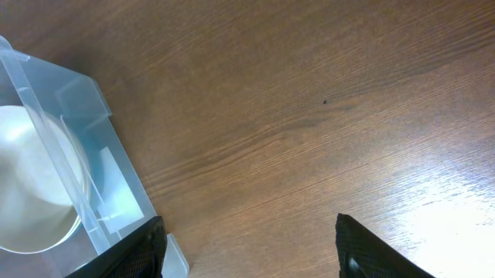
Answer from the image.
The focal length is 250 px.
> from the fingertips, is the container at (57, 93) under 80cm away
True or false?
True
